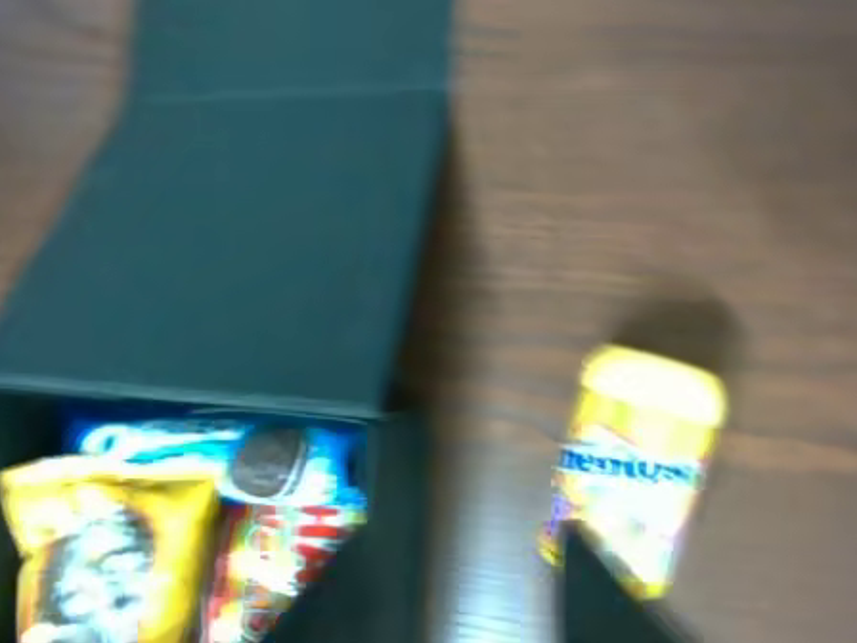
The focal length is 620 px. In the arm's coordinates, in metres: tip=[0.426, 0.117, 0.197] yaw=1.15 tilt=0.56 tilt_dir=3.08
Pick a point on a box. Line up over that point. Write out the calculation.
Box: pixel (211, 293)
Spot straight below the gripper: (549, 451)
Gap right in the image: about -0.144 m
Gap up in the image: about 0.072 m
Image right, in the arm's axes = (cos(yaw), sin(yaw)) = (cos(1.15), sin(1.15)) = (0.408, 0.913)
Image up, in the arm's axes = (-sin(yaw), cos(yaw)) = (-0.913, 0.408)
Move = gap right * image right + gap up * image up = -0.144 * (0.408, 0.913) + 0.072 * (-0.913, 0.408) = (-0.124, -0.102) m
Goal = tip + move = (0.426, 0.117) + (-0.124, -0.102) = (0.302, 0.015) m
Length of the move = sqrt((-0.124)^2 + (-0.102)^2) = 0.161 m
Lined up before moving (within 0.02 m)? 0.161 >= 0.02, so no
